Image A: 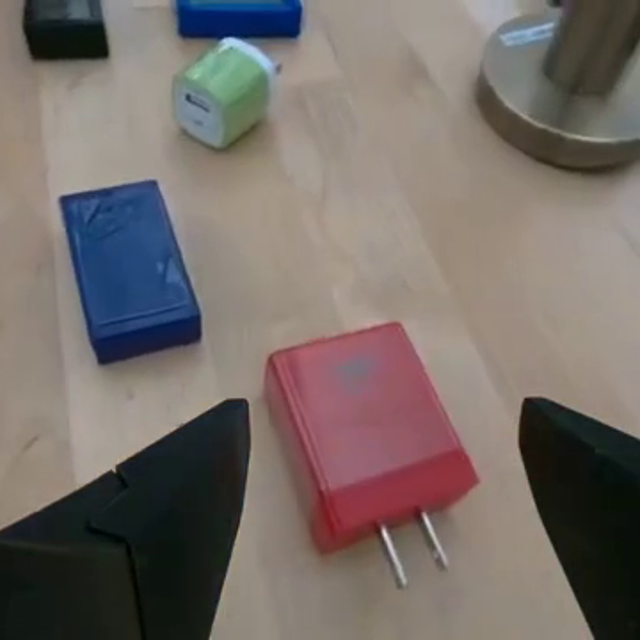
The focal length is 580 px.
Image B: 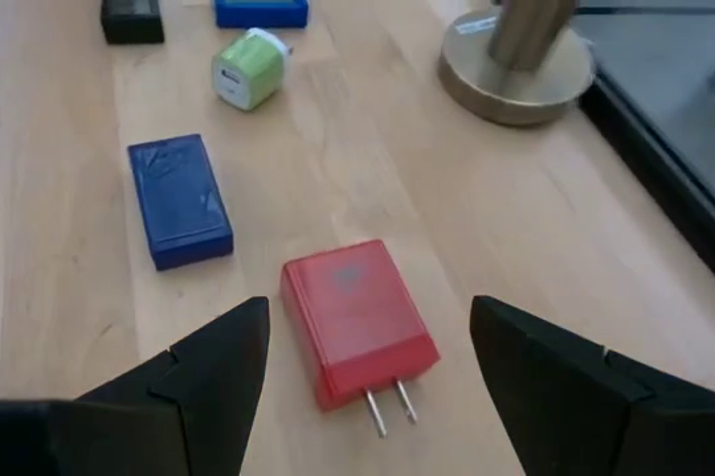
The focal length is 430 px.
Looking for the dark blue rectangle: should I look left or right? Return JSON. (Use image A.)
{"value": "left"}

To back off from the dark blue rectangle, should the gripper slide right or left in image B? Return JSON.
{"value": "right"}

